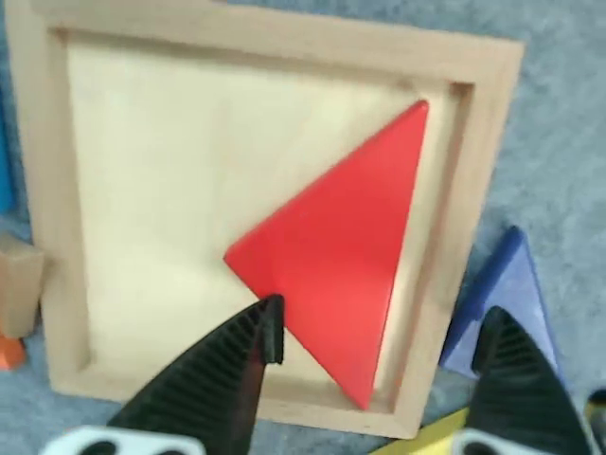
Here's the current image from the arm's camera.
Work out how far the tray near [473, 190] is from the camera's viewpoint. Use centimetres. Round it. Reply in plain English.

The depth of the tray near [473, 190] is 11 centimetres.

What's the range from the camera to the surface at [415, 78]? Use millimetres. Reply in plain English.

The surface at [415, 78] sits 107 millimetres from the camera.

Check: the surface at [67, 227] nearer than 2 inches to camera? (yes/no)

no

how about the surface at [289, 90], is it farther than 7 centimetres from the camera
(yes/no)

yes

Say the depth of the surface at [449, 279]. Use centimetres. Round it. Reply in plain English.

The estimated depth of the surface at [449, 279] from the camera is 12 centimetres.

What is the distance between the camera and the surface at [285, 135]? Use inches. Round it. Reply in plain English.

The estimated depth of the surface at [285, 135] from the camera is 4 inches.

